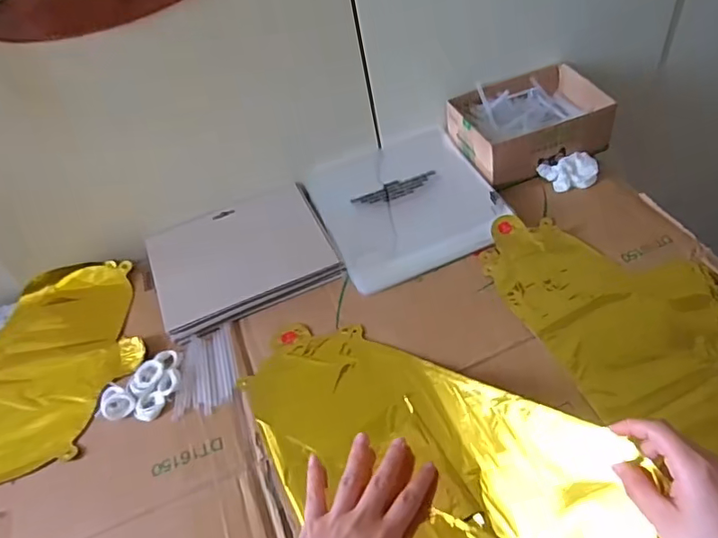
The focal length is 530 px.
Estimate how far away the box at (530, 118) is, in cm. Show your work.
Edges: (461, 152), (611, 97)
Physical span ≈ 21.0 cm
Span in pixels = sqrt((611 - 461)^2 + (152 - 97)^2) = 160 px
Distance = focal length * physical span / span in pixels = 530 * 21.0 / 160 = 69.6 cm
